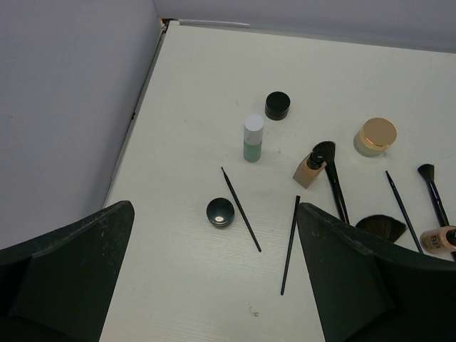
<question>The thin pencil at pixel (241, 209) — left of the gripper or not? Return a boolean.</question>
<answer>false</answer>
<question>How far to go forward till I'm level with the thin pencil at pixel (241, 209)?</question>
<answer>7.0 in</answer>
